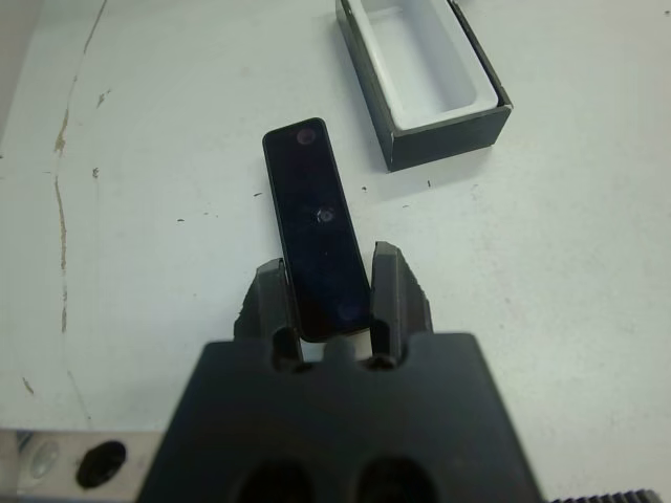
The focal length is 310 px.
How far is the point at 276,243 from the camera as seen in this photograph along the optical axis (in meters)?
0.134

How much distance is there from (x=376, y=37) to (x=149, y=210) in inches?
5.68

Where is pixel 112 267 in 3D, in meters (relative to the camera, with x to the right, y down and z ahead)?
(-0.104, 0.000, 0.138)

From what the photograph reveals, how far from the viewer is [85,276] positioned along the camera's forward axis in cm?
13.8

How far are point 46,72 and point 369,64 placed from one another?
20.4cm

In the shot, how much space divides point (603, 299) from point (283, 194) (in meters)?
0.128

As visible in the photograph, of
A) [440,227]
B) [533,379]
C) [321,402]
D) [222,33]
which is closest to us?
[321,402]

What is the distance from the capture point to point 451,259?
0.126m

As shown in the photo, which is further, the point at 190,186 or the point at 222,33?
the point at 222,33

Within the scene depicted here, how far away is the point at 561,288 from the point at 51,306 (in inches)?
8.37

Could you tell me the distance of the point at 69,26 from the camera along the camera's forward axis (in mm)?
195

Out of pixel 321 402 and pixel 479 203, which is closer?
pixel 321 402

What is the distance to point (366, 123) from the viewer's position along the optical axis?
0.149 m

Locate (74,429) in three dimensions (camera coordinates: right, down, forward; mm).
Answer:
(-106, 62, 118)

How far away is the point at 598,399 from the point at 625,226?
0.227ft

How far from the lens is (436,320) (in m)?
0.119

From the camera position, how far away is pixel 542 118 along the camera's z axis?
14.2cm

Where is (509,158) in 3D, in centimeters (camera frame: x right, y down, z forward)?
(7.2, -4.9, 13.7)

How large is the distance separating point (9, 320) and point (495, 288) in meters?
0.210

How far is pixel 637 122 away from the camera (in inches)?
5.39

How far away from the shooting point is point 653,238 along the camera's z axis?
121 millimetres

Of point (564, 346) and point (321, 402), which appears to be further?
point (564, 346)

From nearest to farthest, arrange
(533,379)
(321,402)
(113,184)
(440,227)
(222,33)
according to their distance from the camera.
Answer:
(321,402) → (533,379) → (440,227) → (113,184) → (222,33)
